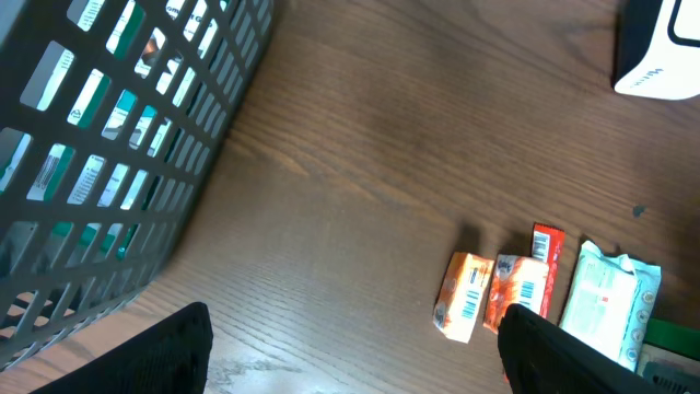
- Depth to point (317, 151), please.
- approximately 37.2 cm
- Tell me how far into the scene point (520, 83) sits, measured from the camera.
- approximately 38.3 cm
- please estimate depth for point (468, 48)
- approximately 38.7 cm
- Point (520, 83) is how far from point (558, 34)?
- approximately 7.4 cm
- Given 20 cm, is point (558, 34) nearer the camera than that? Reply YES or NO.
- NO
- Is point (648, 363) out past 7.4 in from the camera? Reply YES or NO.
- YES
